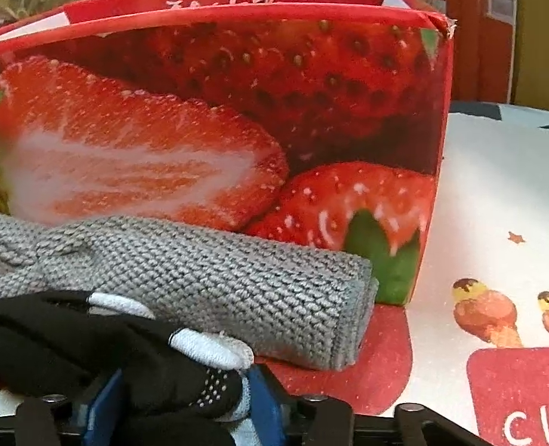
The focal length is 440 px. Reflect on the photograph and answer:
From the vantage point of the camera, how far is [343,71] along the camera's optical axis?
0.148 metres

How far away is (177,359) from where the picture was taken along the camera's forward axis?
0.477ft

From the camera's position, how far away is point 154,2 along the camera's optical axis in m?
0.354

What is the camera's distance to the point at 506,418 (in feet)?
0.495

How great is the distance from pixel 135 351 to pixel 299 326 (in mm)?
58

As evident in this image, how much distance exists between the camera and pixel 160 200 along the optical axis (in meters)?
0.194

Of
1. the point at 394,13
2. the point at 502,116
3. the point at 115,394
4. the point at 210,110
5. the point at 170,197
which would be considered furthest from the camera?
the point at 502,116

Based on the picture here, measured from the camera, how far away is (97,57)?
6.28 inches

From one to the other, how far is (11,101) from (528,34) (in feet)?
2.074

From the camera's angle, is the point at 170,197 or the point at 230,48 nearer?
the point at 230,48

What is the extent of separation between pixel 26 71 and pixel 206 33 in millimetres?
86

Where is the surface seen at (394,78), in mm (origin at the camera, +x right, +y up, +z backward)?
(43, 50, -145)

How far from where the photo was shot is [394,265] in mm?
190

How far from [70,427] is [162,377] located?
51mm

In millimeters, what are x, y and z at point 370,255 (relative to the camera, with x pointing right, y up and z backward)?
(42, -13, -190)

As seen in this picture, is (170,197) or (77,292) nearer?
(77,292)

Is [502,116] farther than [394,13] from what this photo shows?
Yes

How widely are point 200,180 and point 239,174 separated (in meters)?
0.017

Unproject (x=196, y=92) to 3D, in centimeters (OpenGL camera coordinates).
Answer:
(-2.8, 5.0, -16.2)

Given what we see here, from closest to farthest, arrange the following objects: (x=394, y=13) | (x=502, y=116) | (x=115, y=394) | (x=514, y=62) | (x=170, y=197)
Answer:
(x=115, y=394) → (x=394, y=13) → (x=170, y=197) → (x=502, y=116) → (x=514, y=62)

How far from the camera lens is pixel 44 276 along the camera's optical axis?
19.3 cm

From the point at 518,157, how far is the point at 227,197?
290 millimetres

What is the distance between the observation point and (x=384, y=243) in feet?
0.605
